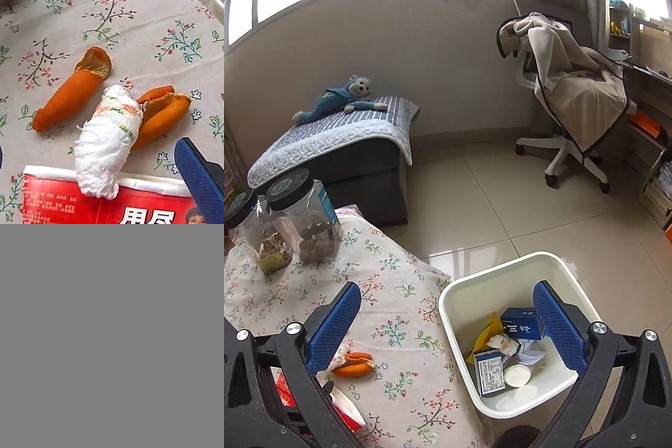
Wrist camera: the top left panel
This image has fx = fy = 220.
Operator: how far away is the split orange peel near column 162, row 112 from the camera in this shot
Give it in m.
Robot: 0.163m
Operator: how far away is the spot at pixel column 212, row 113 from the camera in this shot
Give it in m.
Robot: 0.175m
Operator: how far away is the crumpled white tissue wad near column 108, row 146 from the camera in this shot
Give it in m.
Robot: 0.127m
